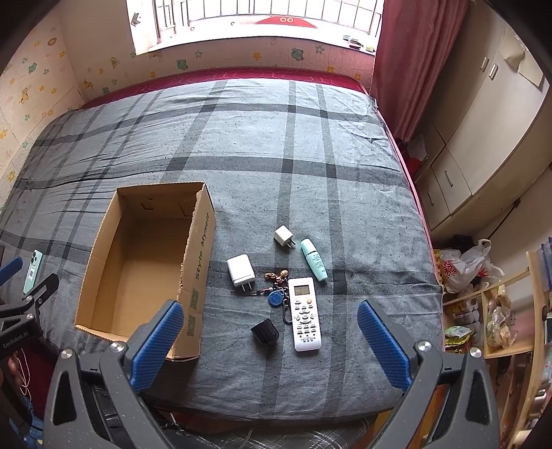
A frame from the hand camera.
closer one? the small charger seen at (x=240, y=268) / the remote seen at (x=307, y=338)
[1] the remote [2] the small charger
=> 1
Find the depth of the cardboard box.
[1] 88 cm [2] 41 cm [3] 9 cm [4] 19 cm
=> 2
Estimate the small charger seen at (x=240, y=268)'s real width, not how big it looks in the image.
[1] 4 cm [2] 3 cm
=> 1
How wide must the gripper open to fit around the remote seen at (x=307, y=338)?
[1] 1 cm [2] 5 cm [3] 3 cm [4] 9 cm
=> 2
